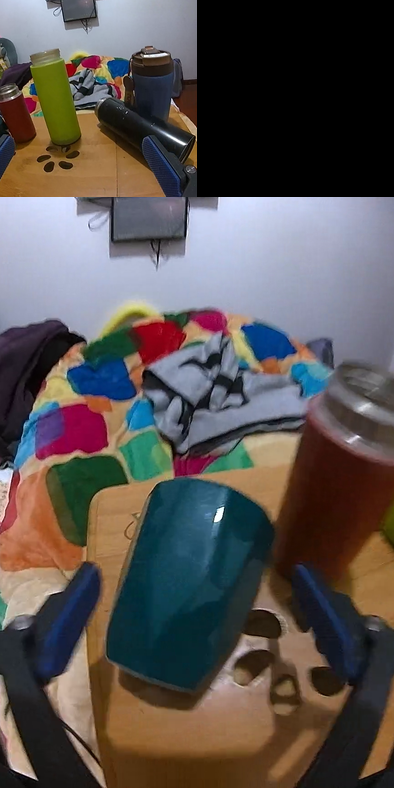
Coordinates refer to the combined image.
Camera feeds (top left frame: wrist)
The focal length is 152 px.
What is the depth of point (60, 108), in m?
0.267
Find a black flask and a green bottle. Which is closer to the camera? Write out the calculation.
Black flask: pixel (144, 128), depth ≈ 21.1 cm
Green bottle: pixel (56, 98), depth ≈ 26.0 cm
Compare the depths: 21.1 < 26.0
Closer: black flask
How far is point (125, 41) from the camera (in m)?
1.748
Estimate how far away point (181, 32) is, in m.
1.531
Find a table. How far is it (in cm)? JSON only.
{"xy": [81, 189], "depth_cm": 19.1}
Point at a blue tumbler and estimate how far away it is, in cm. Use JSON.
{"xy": [152, 88], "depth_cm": 23.9}
